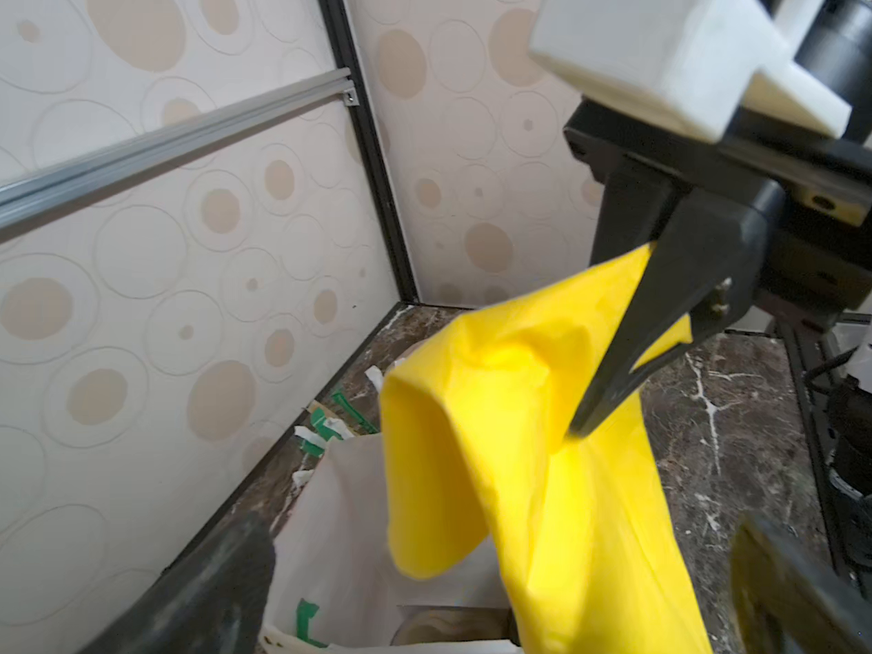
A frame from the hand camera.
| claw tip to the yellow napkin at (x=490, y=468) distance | 0.018 m |
